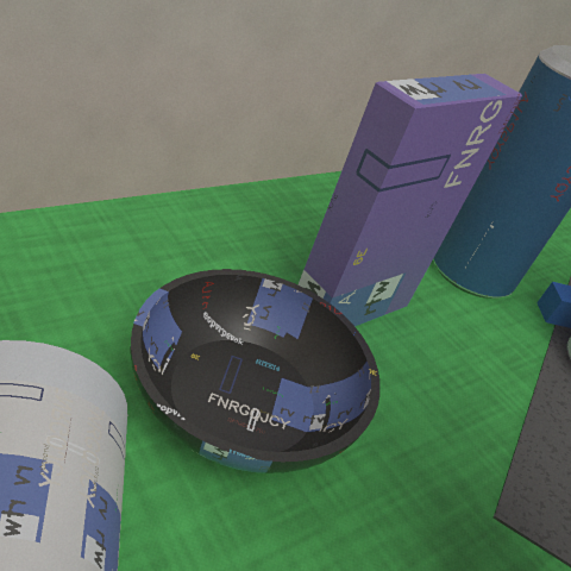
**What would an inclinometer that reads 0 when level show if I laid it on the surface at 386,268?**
90 degrees

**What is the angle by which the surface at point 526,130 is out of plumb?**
0 degrees

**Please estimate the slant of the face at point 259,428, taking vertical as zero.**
90 degrees

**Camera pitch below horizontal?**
37 degrees

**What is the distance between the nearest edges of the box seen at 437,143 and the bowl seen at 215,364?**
9 mm

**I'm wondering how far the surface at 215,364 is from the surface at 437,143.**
130 mm

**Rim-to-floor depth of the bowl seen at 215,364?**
26 mm

